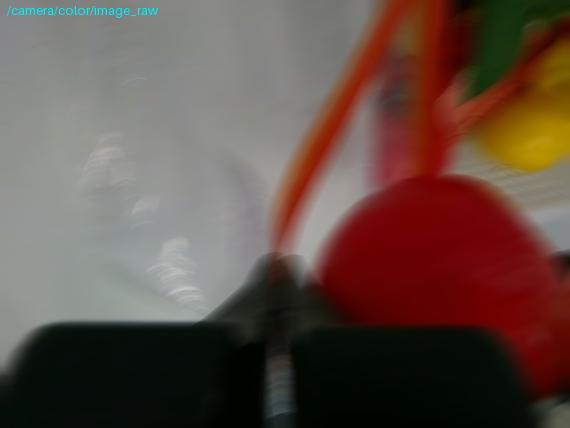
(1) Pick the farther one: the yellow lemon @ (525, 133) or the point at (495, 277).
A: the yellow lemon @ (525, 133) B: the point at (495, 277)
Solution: A: the yellow lemon @ (525, 133)
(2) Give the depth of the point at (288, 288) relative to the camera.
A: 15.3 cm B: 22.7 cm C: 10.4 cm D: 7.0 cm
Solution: C: 10.4 cm
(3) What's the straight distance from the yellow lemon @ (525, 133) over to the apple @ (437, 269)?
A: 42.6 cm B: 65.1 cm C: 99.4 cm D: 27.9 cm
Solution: D: 27.9 cm
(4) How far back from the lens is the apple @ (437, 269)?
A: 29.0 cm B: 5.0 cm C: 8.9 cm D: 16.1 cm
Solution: C: 8.9 cm
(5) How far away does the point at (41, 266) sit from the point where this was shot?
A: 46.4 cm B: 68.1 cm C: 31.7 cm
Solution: C: 31.7 cm
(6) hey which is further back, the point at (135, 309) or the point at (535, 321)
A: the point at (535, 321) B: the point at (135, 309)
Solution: B: the point at (135, 309)
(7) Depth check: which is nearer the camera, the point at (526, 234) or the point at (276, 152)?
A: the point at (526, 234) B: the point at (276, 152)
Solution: A: the point at (526, 234)
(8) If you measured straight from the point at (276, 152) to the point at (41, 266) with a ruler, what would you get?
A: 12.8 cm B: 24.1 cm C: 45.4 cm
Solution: B: 24.1 cm
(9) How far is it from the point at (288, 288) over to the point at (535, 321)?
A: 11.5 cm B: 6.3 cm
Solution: B: 6.3 cm
